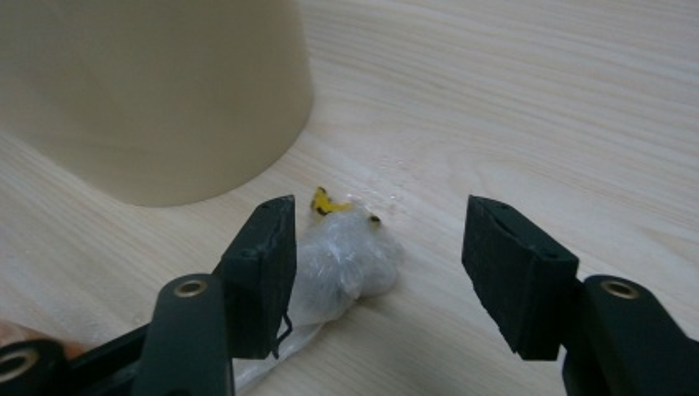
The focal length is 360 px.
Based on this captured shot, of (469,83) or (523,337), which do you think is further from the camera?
(469,83)

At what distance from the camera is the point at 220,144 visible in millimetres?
147

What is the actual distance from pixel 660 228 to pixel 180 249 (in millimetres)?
201

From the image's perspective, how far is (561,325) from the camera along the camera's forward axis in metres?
0.071

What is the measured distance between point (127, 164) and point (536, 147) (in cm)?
17.8

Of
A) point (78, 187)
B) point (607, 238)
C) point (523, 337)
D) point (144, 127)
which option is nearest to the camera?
point (523, 337)

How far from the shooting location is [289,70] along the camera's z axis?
0.524 feet

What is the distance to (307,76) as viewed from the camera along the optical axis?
18.3cm

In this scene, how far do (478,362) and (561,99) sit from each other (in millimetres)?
141

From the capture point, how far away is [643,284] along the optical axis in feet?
0.441

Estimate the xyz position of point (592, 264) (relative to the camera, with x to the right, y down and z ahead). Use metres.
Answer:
(0.096, 0.026, 0.140)

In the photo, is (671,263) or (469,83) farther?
(469,83)

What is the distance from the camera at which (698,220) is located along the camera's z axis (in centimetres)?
14.6

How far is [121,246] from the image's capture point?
6.19 inches

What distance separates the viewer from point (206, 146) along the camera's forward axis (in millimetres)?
143

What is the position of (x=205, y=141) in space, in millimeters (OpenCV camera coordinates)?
(-57, -22, 141)

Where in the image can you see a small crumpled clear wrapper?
(347, 266)

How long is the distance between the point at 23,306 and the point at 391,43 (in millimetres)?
224
